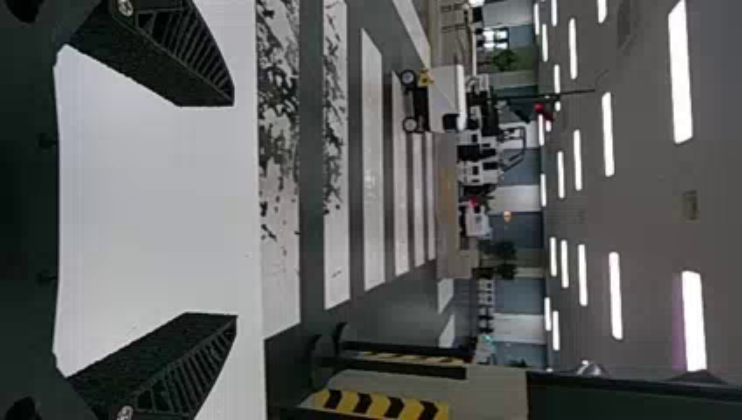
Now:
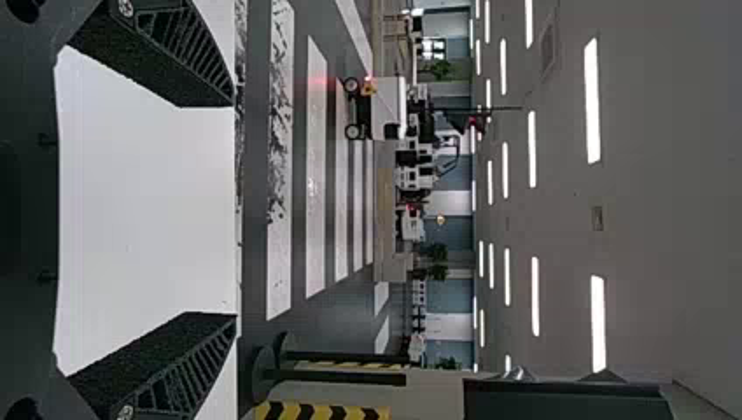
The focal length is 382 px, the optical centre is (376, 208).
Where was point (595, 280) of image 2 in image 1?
[689, 276]
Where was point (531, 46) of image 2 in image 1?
[604, 20]
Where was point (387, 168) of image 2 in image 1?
[448, 162]
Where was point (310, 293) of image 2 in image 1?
[369, 285]
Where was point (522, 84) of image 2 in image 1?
[595, 64]
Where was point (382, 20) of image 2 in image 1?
[439, 11]
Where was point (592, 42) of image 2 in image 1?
[678, 7]
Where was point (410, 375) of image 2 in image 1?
[470, 368]
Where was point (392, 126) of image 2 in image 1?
[451, 117]
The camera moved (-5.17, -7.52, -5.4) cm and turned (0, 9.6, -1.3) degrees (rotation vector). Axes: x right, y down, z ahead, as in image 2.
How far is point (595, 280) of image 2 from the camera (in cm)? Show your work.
Same point in image 1: (689, 276)
Lens distortion: small
Without the rotation = (689, 276) rotated by (0, -9.6, 1.3) degrees = (593, 274)
Shift in y = 274 - 280 = -6 px, too small to triangulate
Depth by eye ≈ 377.9 cm
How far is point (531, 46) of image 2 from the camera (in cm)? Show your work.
Same point in image 1: (604, 20)
Lens distortion: small
Without the rotation = (604, 20) rotated by (0, -9.6, 1.3) degrees = (528, 39)
Shift in y = 39 - 46 = -7 px, too small to triangulate
Depth by eye ≈ 631.5 cm
